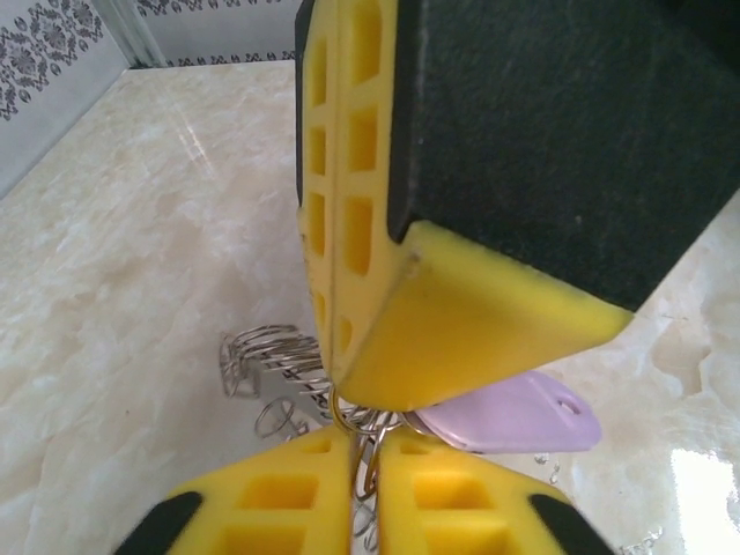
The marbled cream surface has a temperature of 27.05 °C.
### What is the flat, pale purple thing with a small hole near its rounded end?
It looks like a plastic key tag or fob.

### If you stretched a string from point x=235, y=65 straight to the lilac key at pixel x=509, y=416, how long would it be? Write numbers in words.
Sixty centimetres.

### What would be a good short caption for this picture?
Gripper closing on a bunch of metal rings

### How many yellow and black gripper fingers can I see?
There are three yellow and black gripper fingers in view.

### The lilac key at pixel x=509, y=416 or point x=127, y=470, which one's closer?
The lilac key at pixel x=509, y=416.

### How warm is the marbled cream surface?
The marbled cream surface is at 27.05 °C.

